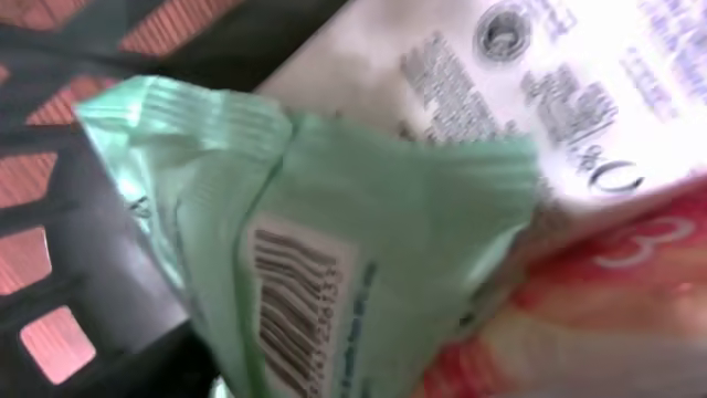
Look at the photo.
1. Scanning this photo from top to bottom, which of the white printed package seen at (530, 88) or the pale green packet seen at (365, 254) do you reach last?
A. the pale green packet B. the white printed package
A. the pale green packet
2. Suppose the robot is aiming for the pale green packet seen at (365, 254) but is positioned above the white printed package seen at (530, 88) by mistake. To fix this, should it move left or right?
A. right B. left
B. left
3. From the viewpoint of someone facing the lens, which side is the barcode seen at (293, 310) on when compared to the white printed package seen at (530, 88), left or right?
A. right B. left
A. right
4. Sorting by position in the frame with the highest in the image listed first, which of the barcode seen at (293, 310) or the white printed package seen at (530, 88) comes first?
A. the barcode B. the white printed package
B. the white printed package
